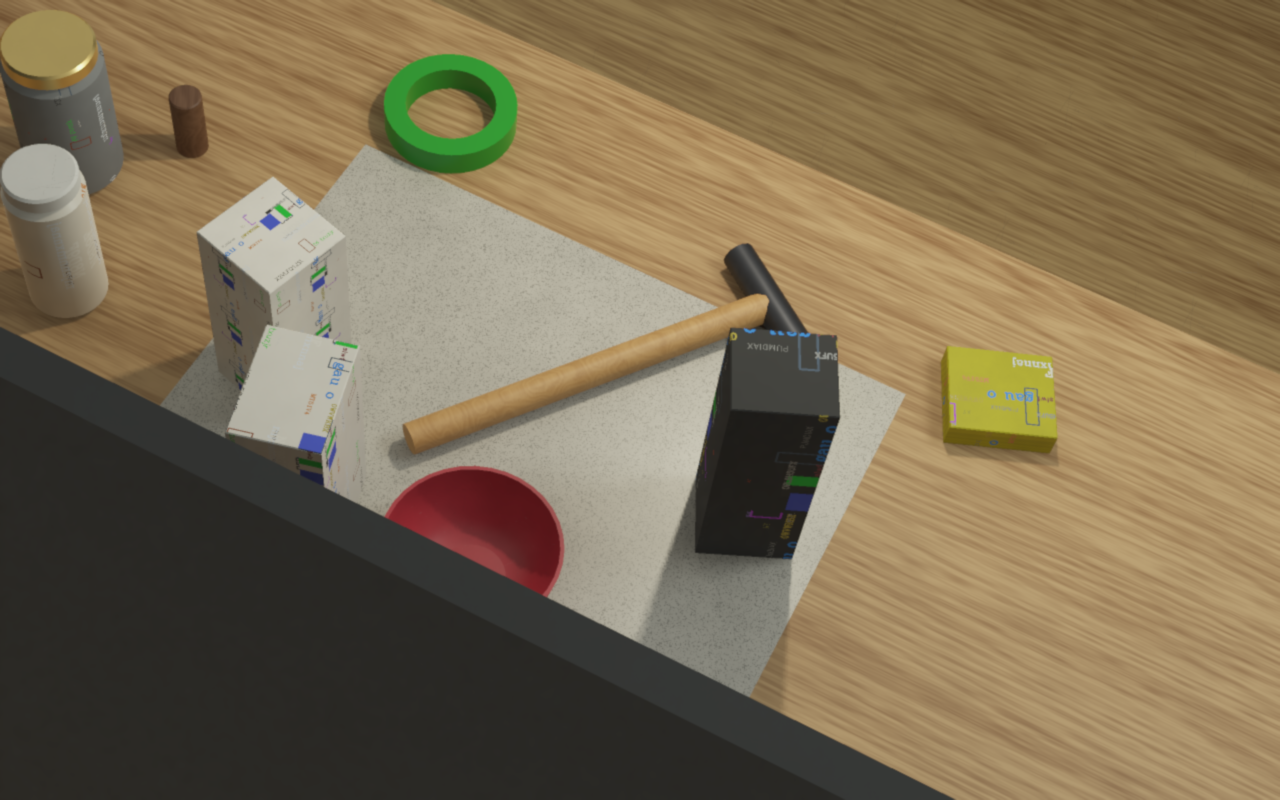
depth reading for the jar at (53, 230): 1.40 metres
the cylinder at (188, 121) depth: 1.56 metres
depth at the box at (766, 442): 1.31 metres
